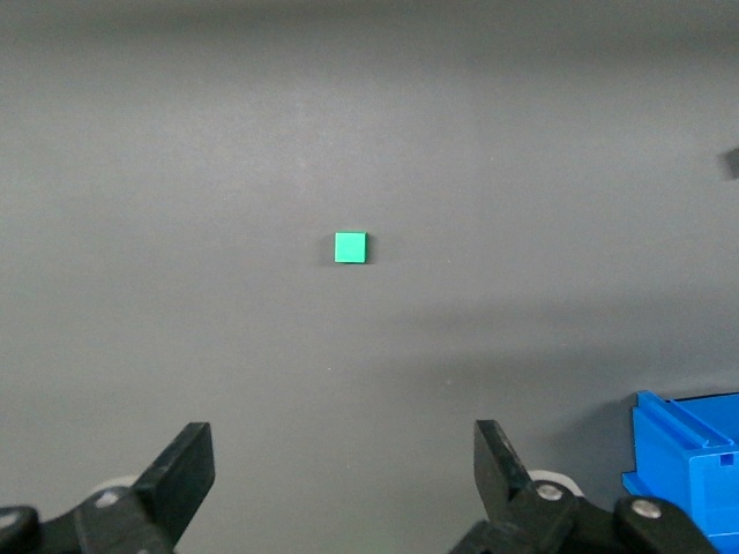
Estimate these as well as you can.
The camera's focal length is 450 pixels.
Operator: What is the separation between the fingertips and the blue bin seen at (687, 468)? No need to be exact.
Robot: Around 0.45 m to the blue bin seen at (687, 468).
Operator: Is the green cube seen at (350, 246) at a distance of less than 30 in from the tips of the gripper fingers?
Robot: Yes.
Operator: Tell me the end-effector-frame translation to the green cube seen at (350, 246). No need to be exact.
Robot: Measured from the fingertips in gripper coordinates, the green cube seen at (350, 246) lies 0.02 m left, 0.07 m up and 0.38 m forward.
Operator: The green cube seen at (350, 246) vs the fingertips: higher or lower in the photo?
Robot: In the photo, the green cube seen at (350, 246) appears higher than the fingertips.
